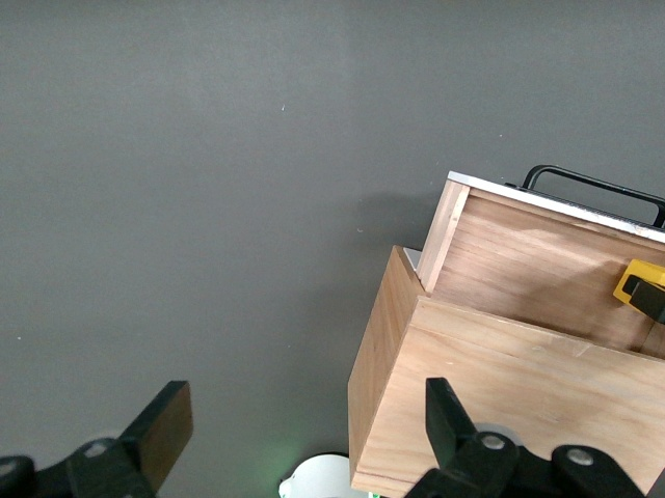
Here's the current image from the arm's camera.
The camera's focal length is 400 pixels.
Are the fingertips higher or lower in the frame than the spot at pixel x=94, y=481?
higher
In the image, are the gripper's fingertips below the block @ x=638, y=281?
yes
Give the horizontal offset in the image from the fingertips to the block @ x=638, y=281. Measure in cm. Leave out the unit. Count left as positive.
-34.4
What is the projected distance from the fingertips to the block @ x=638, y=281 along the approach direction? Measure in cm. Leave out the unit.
27.8
